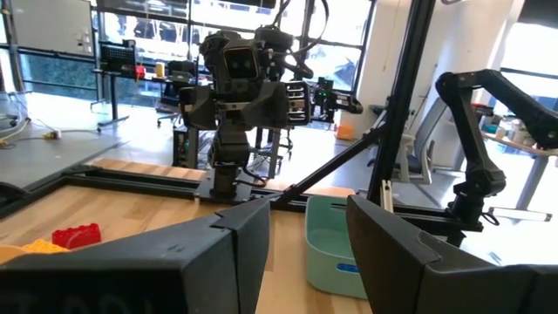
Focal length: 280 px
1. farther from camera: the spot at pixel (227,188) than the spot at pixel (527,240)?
No
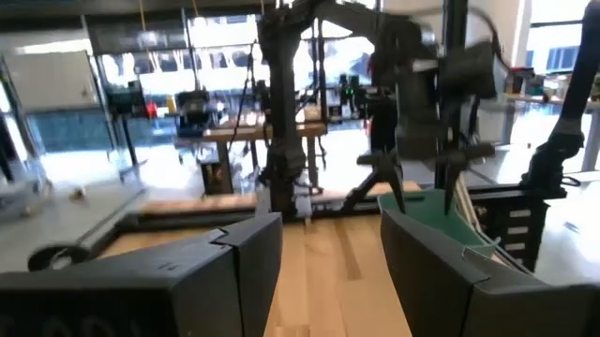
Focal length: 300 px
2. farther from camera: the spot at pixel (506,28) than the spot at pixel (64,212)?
Yes
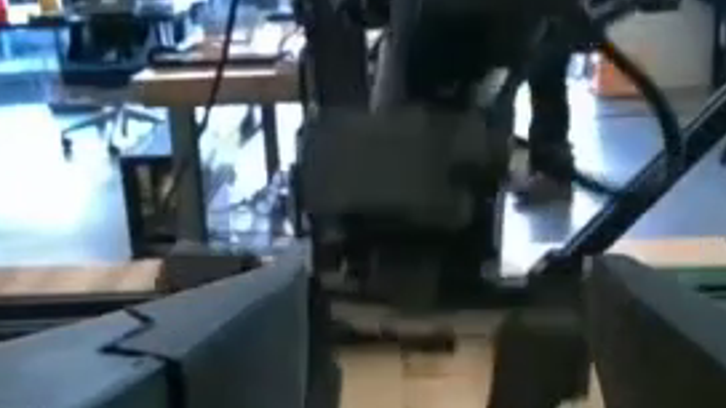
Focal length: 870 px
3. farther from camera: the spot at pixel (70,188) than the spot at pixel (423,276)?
Yes
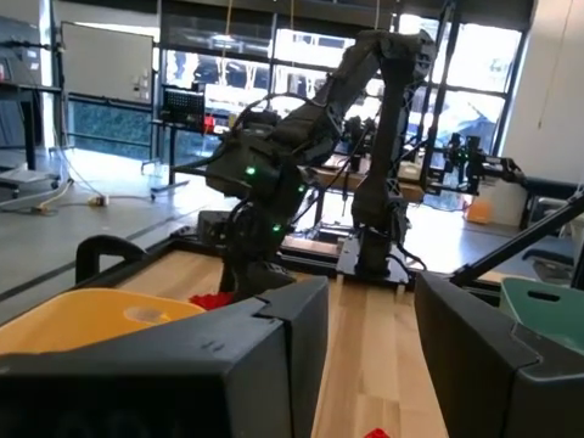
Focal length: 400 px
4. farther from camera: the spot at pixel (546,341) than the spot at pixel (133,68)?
No
